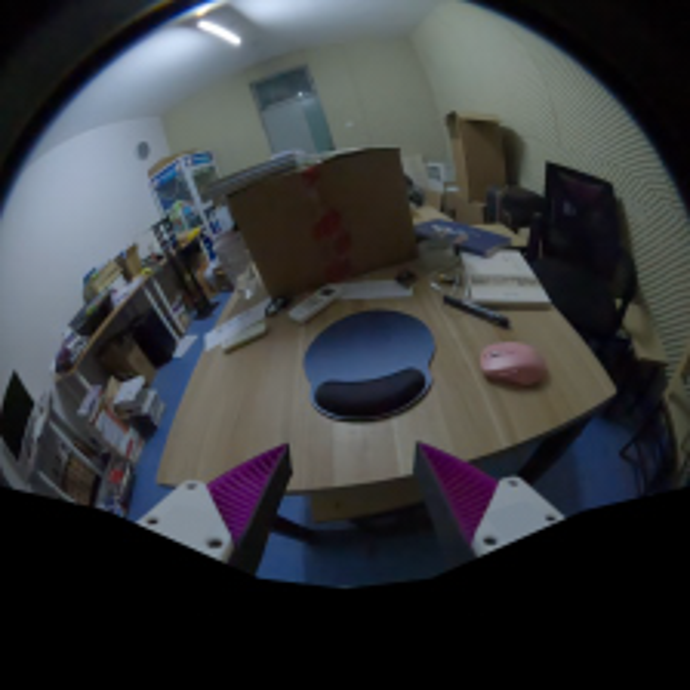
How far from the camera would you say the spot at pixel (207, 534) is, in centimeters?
6.2 cm.
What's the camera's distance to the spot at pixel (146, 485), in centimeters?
108.8 cm.
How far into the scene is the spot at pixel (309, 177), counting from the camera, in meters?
0.510 m.
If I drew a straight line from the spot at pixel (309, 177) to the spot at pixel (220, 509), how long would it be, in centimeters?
61.1 cm.
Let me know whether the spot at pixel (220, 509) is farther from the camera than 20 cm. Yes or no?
No.
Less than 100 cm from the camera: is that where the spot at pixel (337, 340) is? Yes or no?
Yes.
